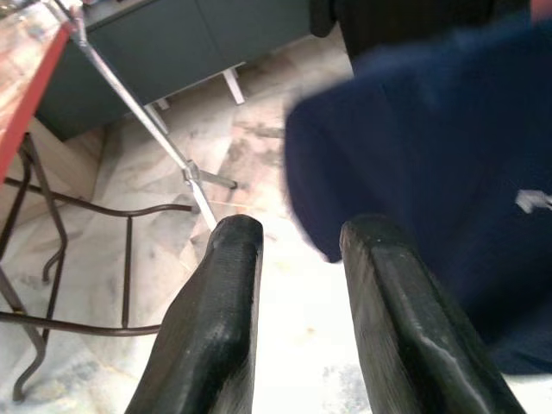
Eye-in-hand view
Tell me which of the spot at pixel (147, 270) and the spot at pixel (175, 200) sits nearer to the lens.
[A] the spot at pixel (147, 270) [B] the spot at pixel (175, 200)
[A]
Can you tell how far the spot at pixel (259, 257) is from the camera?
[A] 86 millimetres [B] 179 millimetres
[A]
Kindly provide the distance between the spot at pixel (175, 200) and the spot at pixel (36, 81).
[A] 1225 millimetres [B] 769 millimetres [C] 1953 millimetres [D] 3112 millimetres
[B]
